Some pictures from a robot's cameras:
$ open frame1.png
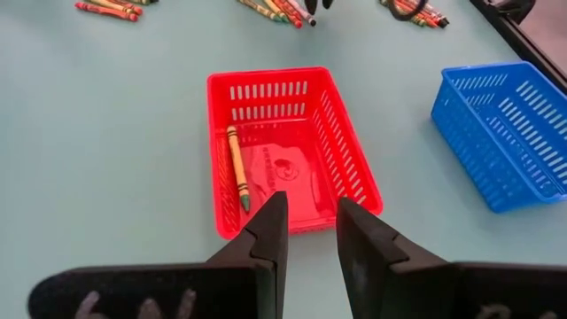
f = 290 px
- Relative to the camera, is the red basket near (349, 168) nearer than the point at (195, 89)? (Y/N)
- Y.
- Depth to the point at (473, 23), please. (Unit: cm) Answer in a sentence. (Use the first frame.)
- The camera is 46.3 centimeters from the point at (473, 23).
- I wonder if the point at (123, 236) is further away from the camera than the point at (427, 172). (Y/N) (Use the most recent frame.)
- N.
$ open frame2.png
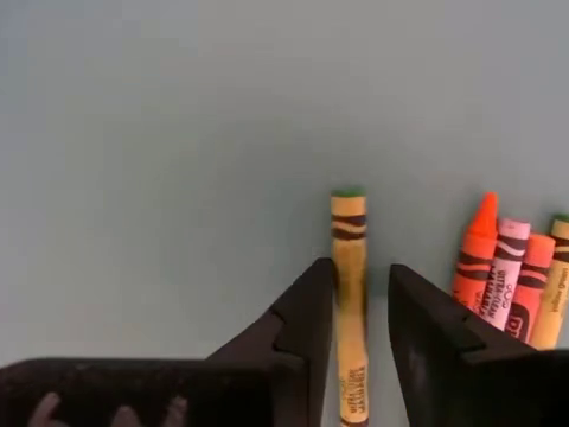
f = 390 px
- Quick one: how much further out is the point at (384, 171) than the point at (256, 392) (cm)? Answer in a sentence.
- It's 4.8 centimeters farther away.
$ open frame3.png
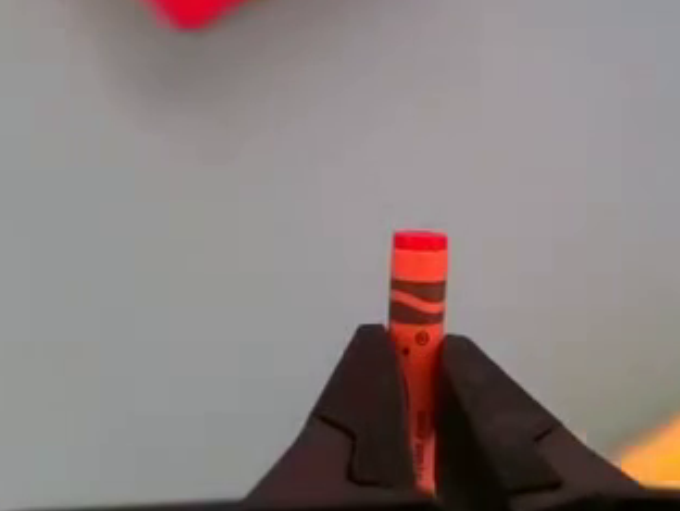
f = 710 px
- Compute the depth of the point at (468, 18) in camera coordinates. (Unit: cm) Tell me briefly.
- 25.2 centimeters or so.
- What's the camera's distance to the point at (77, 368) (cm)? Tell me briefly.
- Roughly 23.1 centimeters.
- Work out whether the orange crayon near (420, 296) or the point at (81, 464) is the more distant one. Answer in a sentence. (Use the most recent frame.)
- The more distant is the point at (81, 464).
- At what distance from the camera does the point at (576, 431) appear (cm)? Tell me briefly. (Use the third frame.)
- Somewhere near 22.0 centimeters.
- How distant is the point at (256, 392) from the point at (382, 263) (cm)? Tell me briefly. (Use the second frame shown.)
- Somewhere around 6.1 centimeters.
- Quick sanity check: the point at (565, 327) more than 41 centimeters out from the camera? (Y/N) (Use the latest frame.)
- N.
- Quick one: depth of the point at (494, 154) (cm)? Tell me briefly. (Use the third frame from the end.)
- Looks like 25.4 centimeters.
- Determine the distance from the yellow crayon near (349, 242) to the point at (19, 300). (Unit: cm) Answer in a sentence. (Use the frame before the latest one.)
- It comes to 7.9 centimeters.
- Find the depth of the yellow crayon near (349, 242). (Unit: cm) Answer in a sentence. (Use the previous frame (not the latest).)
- It's roughly 9.3 centimeters from the lens.
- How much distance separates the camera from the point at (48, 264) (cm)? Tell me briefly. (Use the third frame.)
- Depth: 23.9 centimeters.
